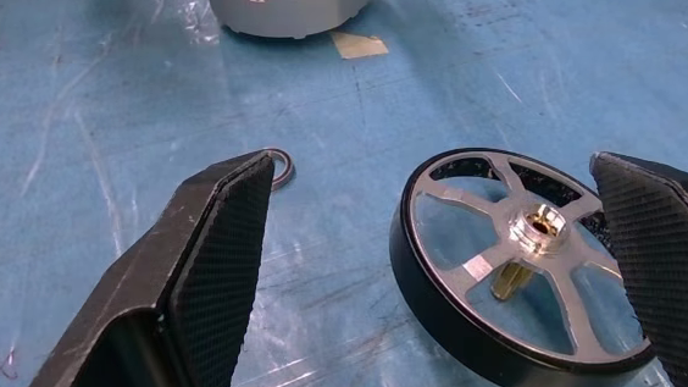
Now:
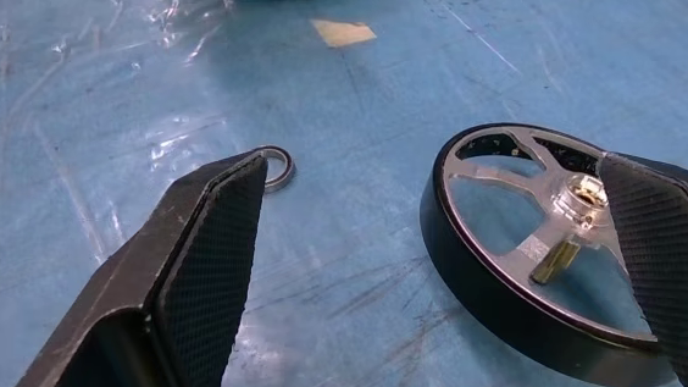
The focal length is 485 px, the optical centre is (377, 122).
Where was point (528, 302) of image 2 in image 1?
[467, 319]
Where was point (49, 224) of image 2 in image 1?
[79, 200]
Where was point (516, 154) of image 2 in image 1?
[492, 178]
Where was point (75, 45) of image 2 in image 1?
[118, 40]
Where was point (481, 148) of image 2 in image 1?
[462, 169]
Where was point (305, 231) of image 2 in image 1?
[294, 229]
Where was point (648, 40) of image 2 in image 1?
[653, 75]
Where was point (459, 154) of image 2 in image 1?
[435, 174]
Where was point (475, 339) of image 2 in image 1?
[429, 343]
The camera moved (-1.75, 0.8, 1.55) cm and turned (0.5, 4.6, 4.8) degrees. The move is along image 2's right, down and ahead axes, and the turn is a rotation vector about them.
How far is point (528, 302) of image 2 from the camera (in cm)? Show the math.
Same point in image 1: (467, 319)
Lens distortion: small
Without the rotation = (467, 319) rotated by (-0.5, -4.6, -4.8) degrees = (444, 315)
Disparity in x = 444 - 528 = -84 px
Pixels from centre = 444 - 377 = 67 px
Depth = (focal length * move right - pixels from centre * move ahead) / disparity = (485 * (-1.75) - 67 * 1.55) / (-84) = (-848.75 - 103.85) / (-84) = -952.6 / (-84) = 11.3 cm
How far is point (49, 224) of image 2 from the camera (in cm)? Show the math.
Same point in image 1: (79, 200)
Lens distortion: small
Without the rotation = (79, 200) rotated by (-0.5, -4.6, -4.8) degrees = (30, 237)
Disparity in x = 30 - 49 = -19 px
Pixels from centre = 30 - 377 = -347 px
Depth = (focal length * move right - pixels from centre * move ahead) / disparity = (485 * (-1.75) - (-347) * 1.55) / (-19) = (-848.75 - (-537.85)) / (-19) = -310.9 / (-19) = 16.4 cm
